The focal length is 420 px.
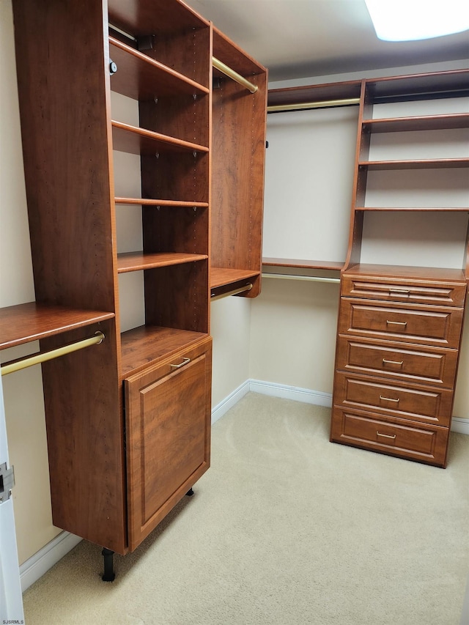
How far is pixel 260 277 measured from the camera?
8.21 ft

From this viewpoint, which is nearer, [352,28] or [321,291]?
[352,28]

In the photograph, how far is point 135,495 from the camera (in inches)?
60.9

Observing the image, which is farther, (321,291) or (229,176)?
(321,291)

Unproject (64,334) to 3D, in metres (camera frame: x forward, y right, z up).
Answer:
(1.46, -0.59, -0.08)

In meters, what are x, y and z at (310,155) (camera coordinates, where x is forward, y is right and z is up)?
(2.95, 0.53, 1.11)

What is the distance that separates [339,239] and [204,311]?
146cm

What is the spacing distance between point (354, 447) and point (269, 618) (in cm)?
134

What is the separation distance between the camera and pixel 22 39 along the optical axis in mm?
1333

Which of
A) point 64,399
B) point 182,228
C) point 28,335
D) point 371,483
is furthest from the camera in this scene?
point 371,483

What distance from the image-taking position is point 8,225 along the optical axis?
4.58 ft

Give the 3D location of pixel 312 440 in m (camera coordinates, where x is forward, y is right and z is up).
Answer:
(2.73, 0.51, -0.84)

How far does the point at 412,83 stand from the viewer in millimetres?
2371

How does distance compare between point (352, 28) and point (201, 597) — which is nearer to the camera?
point (201, 597)

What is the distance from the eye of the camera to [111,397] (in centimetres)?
144

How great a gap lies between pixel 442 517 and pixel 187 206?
1.91 metres

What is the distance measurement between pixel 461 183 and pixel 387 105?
671 millimetres

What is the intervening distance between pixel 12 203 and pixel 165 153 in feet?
2.37

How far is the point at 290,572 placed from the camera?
1695 millimetres

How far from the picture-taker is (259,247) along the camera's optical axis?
7.96 feet

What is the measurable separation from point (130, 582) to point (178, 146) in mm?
1731

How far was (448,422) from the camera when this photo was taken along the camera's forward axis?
2.37 meters

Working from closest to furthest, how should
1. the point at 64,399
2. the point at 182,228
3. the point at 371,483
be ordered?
the point at 64,399 → the point at 182,228 → the point at 371,483
